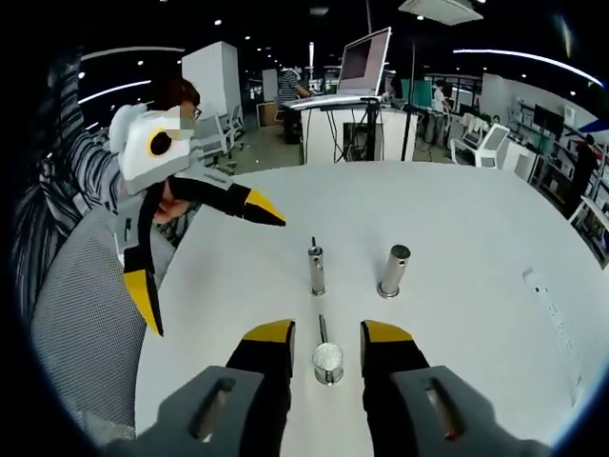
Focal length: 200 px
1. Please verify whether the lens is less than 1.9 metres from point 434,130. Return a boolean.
False
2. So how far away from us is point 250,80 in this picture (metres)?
~3.824 metres
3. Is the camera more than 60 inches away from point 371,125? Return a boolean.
False
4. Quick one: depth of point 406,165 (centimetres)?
~50.6 centimetres
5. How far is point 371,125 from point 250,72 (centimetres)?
~509.4 centimetres
